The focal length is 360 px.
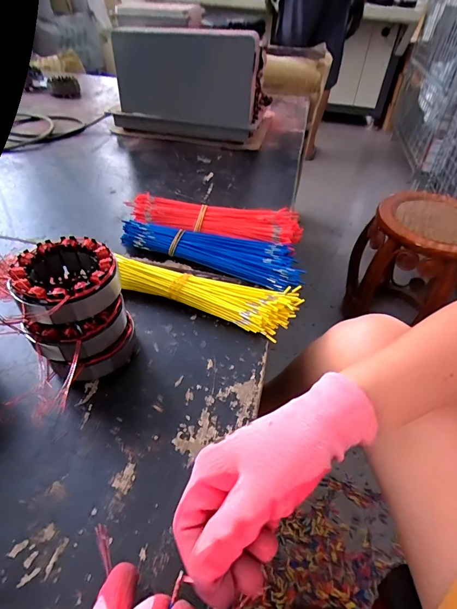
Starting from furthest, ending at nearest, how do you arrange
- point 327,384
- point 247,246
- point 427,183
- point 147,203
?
point 427,183 → point 147,203 → point 247,246 → point 327,384

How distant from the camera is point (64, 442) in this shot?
31.5 cm

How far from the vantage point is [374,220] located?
1.022m

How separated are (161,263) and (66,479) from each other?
282mm

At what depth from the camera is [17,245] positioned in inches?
19.93

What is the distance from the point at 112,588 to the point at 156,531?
0.066 metres

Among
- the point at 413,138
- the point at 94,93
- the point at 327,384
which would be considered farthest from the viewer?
the point at 413,138

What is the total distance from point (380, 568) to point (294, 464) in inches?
28.69

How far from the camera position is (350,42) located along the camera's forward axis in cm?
183.8

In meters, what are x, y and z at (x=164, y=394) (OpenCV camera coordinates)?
(-0.062, 0.087, 0.349)

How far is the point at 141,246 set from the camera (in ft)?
1.639

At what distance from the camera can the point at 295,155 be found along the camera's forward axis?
2.628 feet

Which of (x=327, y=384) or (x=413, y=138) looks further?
(x=413, y=138)

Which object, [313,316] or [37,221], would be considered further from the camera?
[313,316]

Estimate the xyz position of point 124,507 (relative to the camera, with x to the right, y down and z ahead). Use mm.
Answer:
(-80, 156, 277)

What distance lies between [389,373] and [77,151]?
758mm

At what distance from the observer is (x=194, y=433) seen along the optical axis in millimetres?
321

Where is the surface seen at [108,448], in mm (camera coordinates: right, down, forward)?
(-103, 124, 310)

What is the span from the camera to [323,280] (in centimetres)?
131.2

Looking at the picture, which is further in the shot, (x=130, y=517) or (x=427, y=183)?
(x=427, y=183)

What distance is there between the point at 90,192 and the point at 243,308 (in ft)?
1.315

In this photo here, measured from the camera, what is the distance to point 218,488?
21.5cm

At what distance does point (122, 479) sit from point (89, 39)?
9.031 ft
